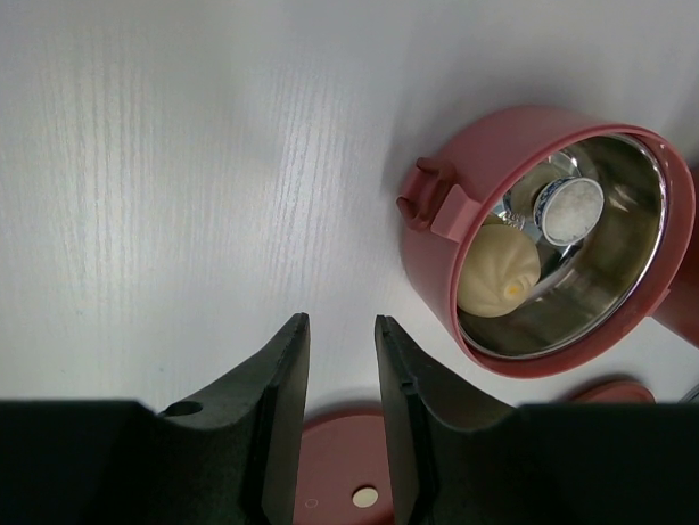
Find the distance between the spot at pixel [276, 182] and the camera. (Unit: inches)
Maybe 9.1 inches.
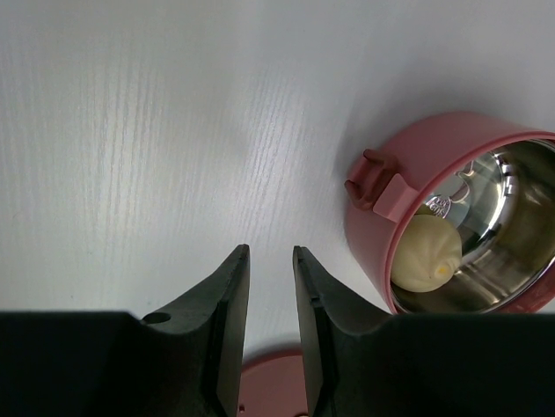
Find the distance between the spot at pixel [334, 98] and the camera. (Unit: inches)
Maybe 8.4 inches.
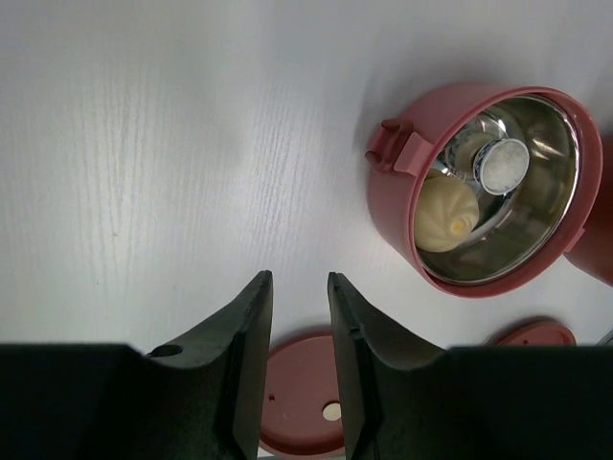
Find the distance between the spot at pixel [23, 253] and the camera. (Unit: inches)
Maybe 9.5 inches.
